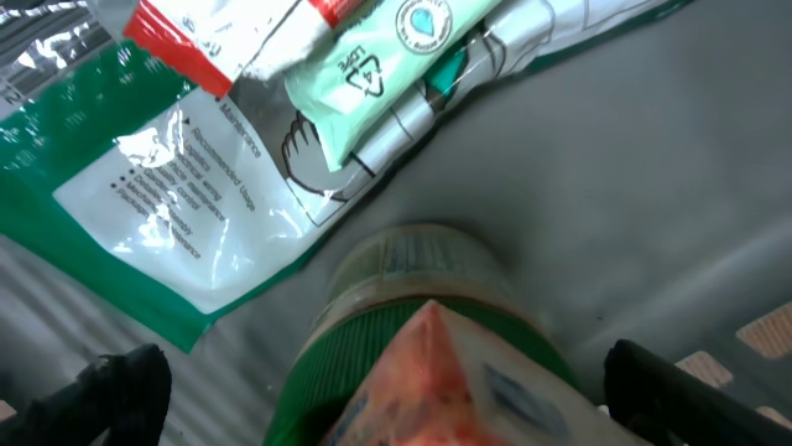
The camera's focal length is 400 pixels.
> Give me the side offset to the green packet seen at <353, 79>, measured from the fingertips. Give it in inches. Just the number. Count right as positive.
-0.4
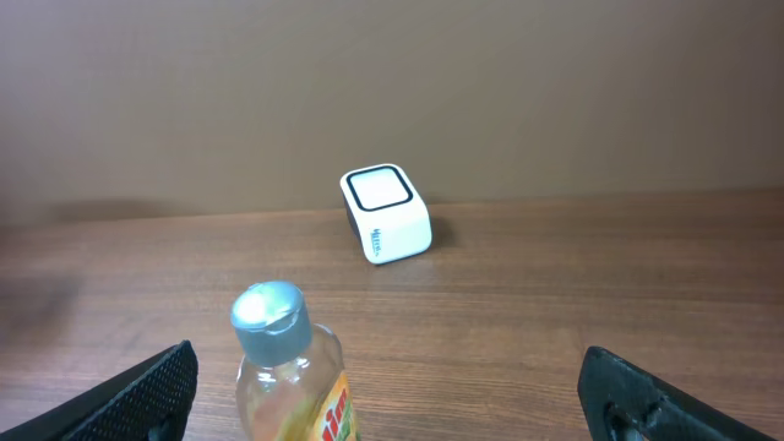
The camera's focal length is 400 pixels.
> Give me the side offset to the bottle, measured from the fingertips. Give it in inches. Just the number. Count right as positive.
-1.6
